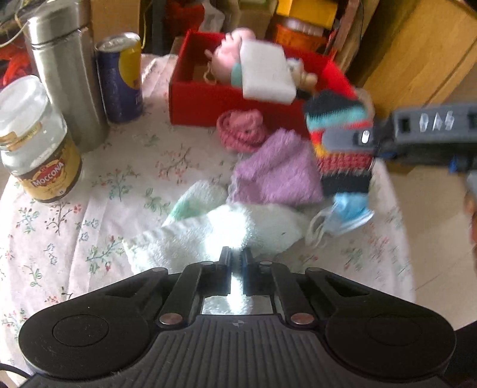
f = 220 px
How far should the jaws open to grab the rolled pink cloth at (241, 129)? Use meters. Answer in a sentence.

To fit around the rolled pink cloth at (241, 129), the fingers should spread 0.053 m.

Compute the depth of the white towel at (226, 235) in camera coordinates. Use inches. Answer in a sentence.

The white towel at (226, 235) has a depth from the camera of 6.5 in.

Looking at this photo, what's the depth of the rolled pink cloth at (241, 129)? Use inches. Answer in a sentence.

From the viewpoint of this photo, the rolled pink cloth at (241, 129) is 9.3 in away.

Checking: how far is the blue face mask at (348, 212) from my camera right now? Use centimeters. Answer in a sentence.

The blue face mask at (348, 212) has a depth from the camera of 24.8 cm.

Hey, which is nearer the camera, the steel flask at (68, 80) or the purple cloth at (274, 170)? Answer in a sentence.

Checking the steel flask at (68, 80) against the purple cloth at (274, 170), the one with less depth is the steel flask.

